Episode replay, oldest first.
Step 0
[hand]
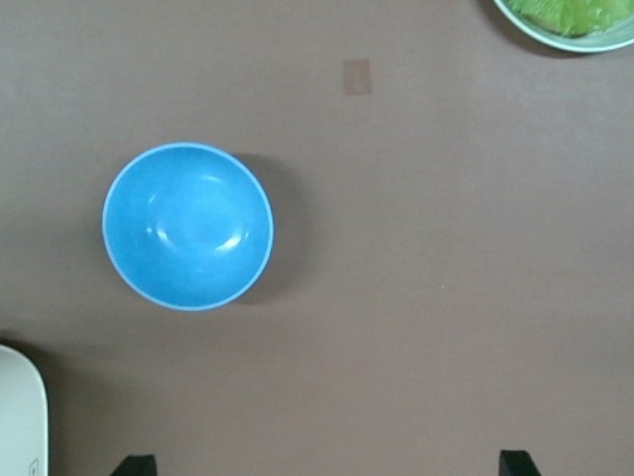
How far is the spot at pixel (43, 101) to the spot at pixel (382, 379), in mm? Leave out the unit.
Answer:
386
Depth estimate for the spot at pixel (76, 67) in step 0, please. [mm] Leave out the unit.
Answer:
510
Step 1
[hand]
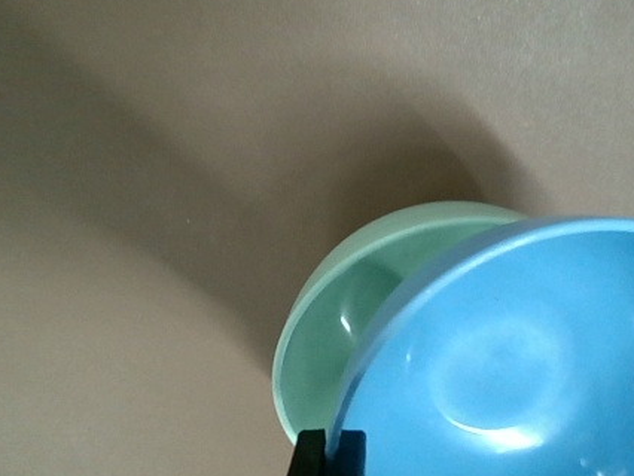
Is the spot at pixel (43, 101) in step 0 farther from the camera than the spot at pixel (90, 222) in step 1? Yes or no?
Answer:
yes
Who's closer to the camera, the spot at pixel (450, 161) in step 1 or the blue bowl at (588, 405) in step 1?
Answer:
blue bowl at (588, 405) in step 1
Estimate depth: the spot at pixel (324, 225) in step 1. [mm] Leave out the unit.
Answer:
241
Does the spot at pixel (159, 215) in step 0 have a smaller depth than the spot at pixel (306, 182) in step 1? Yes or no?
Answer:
no
